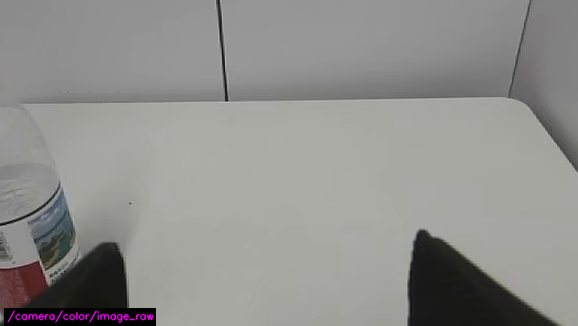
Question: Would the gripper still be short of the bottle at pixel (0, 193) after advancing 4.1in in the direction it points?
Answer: Yes

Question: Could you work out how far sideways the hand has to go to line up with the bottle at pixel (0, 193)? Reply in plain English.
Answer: 6.2in to the left to line up with the bottle at pixel (0, 193).

